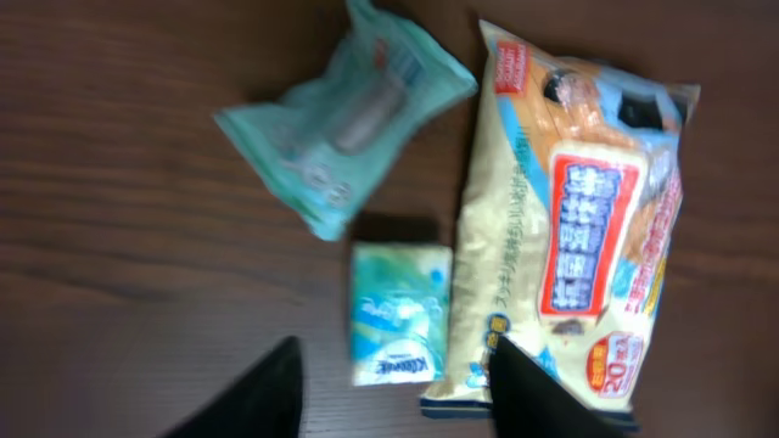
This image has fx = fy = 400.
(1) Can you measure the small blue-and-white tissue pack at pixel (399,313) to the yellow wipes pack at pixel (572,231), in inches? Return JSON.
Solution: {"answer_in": 4.0}
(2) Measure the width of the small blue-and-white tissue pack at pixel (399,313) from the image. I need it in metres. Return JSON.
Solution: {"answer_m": 0.050}
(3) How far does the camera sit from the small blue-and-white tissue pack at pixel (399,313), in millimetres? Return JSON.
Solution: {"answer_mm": 202}
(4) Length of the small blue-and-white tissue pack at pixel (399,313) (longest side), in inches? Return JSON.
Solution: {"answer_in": 2.9}
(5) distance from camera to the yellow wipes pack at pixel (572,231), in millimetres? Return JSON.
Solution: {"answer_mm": 208}
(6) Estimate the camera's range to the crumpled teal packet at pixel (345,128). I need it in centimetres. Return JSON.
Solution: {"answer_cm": 18.5}
